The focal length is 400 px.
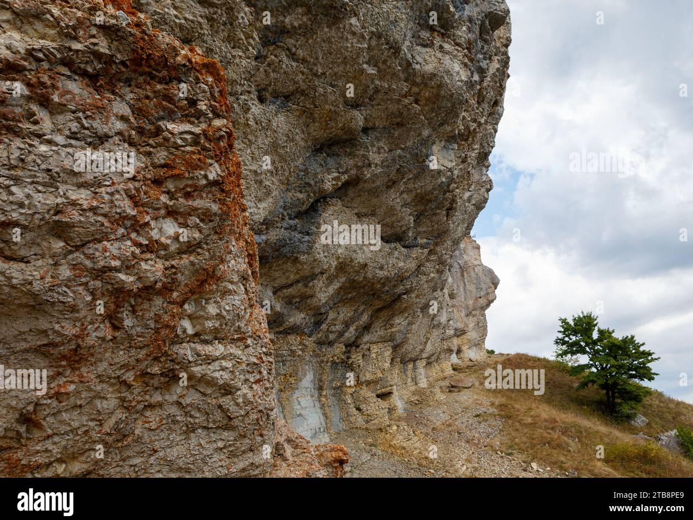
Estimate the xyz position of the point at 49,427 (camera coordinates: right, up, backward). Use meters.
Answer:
(-4.43, -2.50, -6.00)

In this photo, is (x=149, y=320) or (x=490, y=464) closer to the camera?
(x=149, y=320)

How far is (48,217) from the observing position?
18.0 ft

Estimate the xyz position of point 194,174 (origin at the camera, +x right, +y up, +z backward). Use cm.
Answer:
(-256, 143, -675)

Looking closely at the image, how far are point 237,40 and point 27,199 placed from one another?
6574 mm

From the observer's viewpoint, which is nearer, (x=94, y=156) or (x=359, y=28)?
(x=94, y=156)

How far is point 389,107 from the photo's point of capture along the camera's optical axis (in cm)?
1374

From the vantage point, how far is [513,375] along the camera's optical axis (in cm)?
3729

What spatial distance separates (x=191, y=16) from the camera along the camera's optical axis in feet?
28.7

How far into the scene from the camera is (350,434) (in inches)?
766

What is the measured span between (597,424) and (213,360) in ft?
90.6

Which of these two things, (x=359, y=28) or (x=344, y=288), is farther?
(x=344, y=288)

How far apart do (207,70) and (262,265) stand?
7.53 metres

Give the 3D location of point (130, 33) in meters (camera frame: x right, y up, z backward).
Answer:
(-3.26, 3.43, -6.08)

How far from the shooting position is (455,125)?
16144mm

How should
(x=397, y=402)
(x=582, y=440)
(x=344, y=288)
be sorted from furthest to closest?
(x=397, y=402) > (x=582, y=440) > (x=344, y=288)

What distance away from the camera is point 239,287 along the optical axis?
305 inches

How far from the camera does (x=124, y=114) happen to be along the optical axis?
20.4ft

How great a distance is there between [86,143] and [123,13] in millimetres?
2103

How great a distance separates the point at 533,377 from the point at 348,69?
32591 millimetres

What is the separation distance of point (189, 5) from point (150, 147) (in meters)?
4.34

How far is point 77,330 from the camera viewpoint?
19.2 ft
